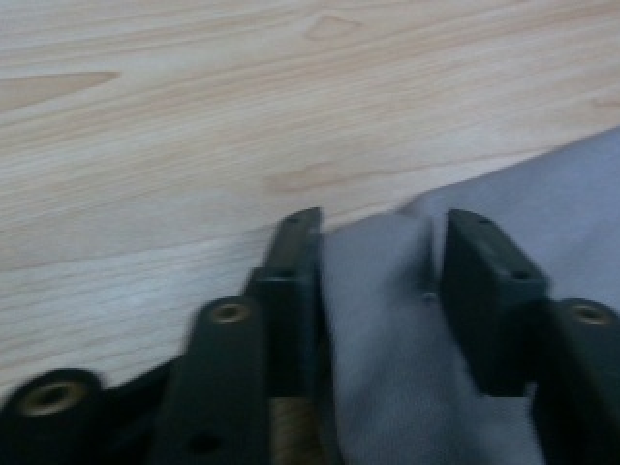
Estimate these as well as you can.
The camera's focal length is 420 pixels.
What's the distance from my viewpoint to pixel (549, 190)?
(A) 35 mm (B) 61 mm (C) 108 mm (D) 191 mm
C
What's the distance from my viewpoint to pixel (241, 359)?
(A) 61 mm (B) 217 mm (C) 32 mm (D) 115 mm
A
What's the distance from my viewpoint to pixel (434, 235)?
(A) 98 mm (B) 169 mm
A
What's the distance from my viewpoint to pixel (126, 22)?
(A) 77 mm (B) 20 mm (C) 39 mm (D) 151 mm
D
What's the distance from my viewpoint to pixel (388, 57)?
(A) 147 mm (B) 37 mm (C) 74 mm
A
What's the distance from my viewpoint to pixel (62, 274)?
(A) 75 mm (B) 112 mm
B
